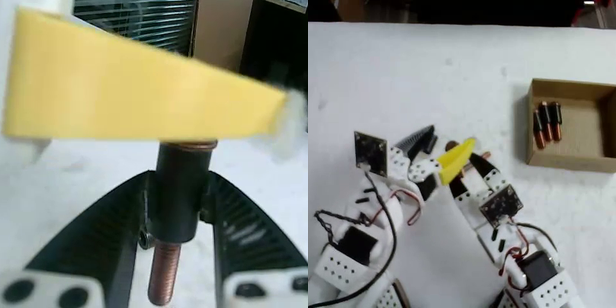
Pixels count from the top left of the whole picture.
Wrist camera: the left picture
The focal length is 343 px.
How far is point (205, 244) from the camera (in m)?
0.266
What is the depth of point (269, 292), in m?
0.075
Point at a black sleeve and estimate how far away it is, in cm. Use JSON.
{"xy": [177, 202], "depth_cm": 12.5}
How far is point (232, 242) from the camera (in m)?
0.094
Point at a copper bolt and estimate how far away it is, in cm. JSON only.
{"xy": [164, 277], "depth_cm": 13.7}
